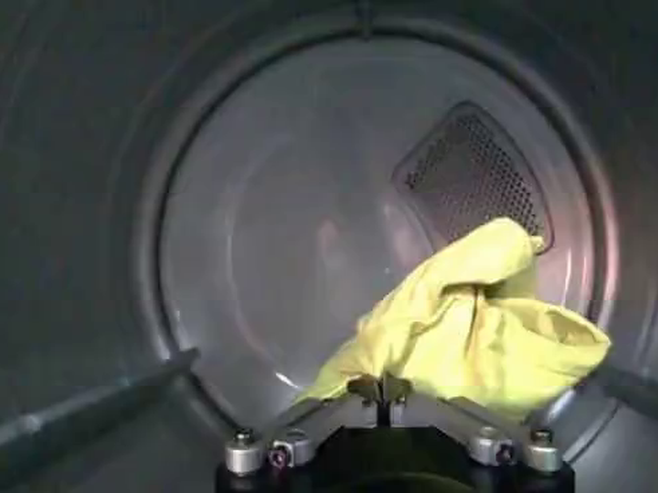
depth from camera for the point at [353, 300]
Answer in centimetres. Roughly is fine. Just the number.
66
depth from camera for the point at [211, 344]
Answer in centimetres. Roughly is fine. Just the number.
64
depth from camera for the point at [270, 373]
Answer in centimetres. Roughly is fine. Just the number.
65
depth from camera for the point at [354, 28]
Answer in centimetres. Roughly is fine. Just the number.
62
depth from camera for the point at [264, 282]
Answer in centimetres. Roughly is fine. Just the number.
67
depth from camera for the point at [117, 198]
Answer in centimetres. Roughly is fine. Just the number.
56
